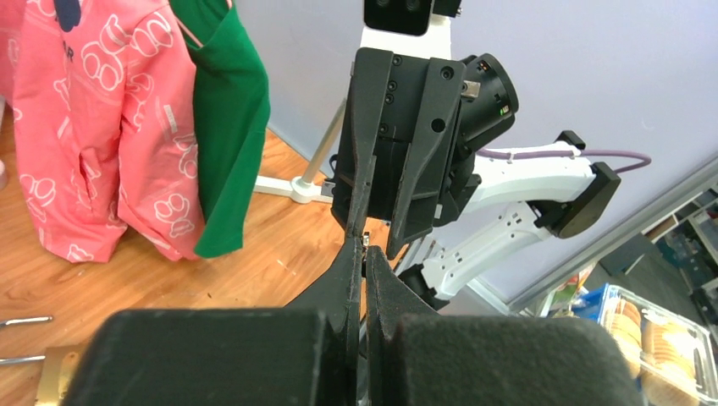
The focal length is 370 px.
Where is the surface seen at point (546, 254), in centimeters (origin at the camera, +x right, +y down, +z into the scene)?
(40.7, 10.7, 81.7)

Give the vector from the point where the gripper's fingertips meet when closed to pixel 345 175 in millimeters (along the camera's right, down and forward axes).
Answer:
(-11, -37, 69)

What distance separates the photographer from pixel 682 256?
4716 millimetres

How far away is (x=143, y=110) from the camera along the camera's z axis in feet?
1.184

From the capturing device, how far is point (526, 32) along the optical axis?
2.158 ft

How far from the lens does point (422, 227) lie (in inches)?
8.18

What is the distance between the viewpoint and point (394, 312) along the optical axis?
80 millimetres

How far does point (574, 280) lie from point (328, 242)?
57.0 centimetres

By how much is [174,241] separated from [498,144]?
24.73 inches

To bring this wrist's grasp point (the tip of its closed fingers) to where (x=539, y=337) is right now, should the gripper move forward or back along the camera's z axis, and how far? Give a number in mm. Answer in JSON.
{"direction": "back", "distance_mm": 116}

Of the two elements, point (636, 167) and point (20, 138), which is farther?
point (636, 167)

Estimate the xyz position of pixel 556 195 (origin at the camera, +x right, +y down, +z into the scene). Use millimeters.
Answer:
(231, -13, 440)

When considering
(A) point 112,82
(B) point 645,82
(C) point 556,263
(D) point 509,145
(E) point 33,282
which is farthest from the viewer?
(C) point 556,263

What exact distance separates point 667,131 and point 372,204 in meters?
0.677

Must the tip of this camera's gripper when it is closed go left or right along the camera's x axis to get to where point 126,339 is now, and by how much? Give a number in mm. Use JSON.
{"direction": "left", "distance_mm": 21}

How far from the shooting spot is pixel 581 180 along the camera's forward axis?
0.430 m

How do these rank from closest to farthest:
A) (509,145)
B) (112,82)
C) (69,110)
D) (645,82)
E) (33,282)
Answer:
(112,82) → (69,110) → (33,282) → (645,82) → (509,145)

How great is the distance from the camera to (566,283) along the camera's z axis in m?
0.839

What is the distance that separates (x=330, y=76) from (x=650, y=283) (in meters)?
4.568

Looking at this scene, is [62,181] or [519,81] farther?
[519,81]

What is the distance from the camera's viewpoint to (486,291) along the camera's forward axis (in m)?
0.898

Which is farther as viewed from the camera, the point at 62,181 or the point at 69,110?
the point at 62,181

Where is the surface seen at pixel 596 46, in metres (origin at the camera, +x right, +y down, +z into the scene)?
(0.400, -0.278, 0.625)

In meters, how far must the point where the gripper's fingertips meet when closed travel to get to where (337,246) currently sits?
0.613

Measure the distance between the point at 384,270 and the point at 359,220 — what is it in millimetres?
55

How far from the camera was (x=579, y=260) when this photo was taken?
0.779 metres

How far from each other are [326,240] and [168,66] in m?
0.477
